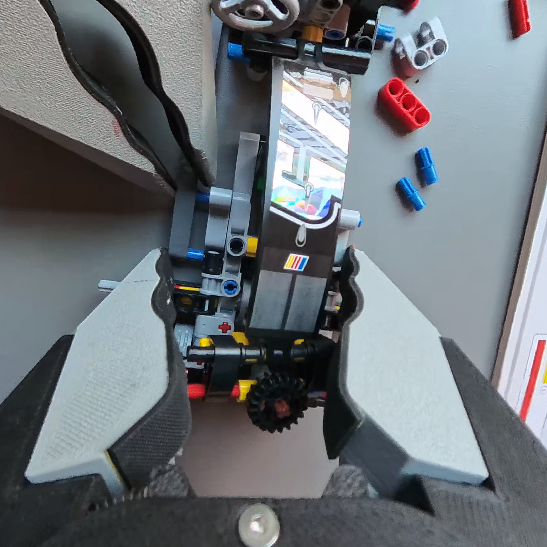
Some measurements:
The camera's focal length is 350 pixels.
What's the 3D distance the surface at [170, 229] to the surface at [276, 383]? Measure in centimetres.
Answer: ~8.2 centimetres
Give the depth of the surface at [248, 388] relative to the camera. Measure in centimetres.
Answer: That's 11.4 centimetres.
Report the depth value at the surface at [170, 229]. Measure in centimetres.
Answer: The depth is 15.1 centimetres.
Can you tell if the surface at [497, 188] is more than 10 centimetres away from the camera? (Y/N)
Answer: Y
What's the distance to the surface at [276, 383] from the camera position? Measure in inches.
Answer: Somewhere near 4.4 inches.
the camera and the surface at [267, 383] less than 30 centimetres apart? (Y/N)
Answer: Y
